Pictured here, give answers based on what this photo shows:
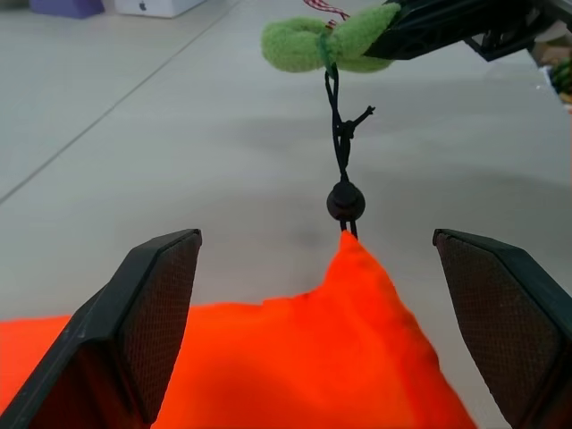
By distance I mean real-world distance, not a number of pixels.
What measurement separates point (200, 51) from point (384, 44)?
0.288 meters

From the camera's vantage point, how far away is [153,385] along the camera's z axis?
0.224 ft

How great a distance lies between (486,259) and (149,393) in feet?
0.245

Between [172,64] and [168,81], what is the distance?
0.150 ft

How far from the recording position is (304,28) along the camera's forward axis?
19.0 cm

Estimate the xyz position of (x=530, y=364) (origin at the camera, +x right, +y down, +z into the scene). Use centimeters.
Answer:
(4.4, 2.7, 6.3)

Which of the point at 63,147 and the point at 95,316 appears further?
the point at 63,147

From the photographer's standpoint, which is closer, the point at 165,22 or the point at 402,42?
the point at 402,42

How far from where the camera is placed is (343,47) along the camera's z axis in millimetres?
183

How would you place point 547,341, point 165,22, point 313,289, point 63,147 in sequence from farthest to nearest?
point 165,22 > point 63,147 > point 313,289 > point 547,341

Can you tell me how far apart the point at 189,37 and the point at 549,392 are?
19.40 inches

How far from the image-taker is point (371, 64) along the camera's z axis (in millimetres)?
197

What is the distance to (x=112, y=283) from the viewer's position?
0.221 feet

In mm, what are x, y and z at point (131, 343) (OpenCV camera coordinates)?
(-27, 22, 61)

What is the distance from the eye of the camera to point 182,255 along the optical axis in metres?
0.088

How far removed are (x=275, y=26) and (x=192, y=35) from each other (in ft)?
1.007

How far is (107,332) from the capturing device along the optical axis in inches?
2.24

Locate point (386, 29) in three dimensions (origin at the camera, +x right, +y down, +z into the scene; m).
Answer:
(0.052, -0.096, 0.180)

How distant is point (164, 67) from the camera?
1.224 ft

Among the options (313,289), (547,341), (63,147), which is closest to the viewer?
(547,341)

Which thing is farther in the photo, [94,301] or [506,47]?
[506,47]

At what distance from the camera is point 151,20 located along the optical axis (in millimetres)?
504

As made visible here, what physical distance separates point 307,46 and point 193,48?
0.922 feet
